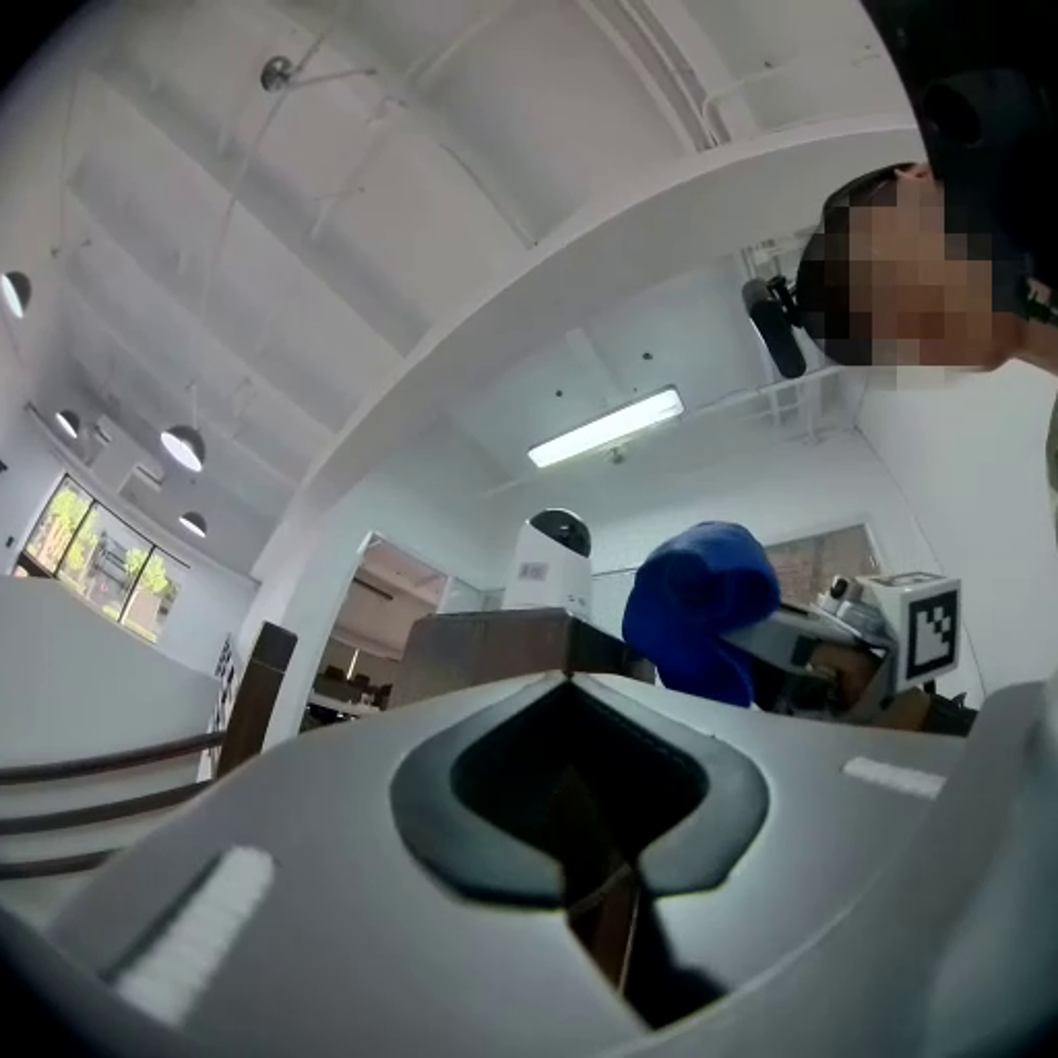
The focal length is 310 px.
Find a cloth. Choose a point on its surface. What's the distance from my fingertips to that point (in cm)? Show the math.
Where the fingertips would meet: pixel (589, 670), depth ≈ 11.0 cm
Cloth: pixel (711, 581), depth ≈ 15.6 cm
Forward = object depth − fingertip depth = 15.6 − 11.0 = 4.6 cm
Right of the fingertips ≈ 6.9 cm
Down from the fingertips ≈ -2.4 cm
Straight-line distance = √(forward² + right² + down²) = √(4.6² + 6.9² + (-2.4)²) = 8.6 cm
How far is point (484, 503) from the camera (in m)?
4.094
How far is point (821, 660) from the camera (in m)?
0.163
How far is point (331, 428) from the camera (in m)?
2.526
